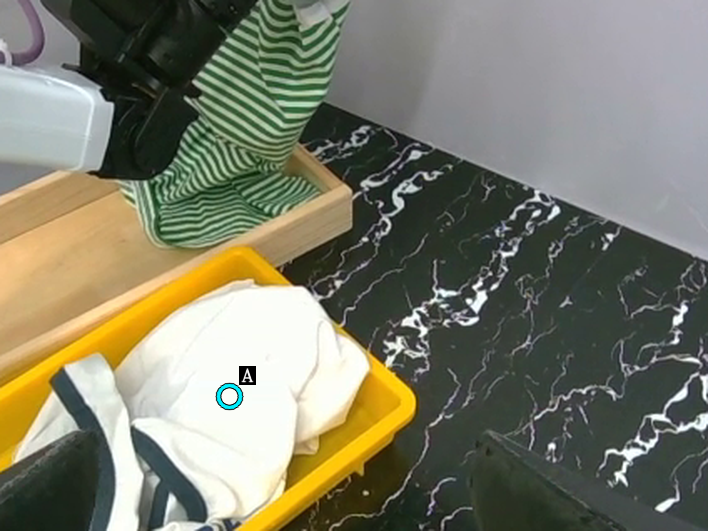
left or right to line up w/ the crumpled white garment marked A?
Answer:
left
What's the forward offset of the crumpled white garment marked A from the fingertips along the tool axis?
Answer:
23.3 cm
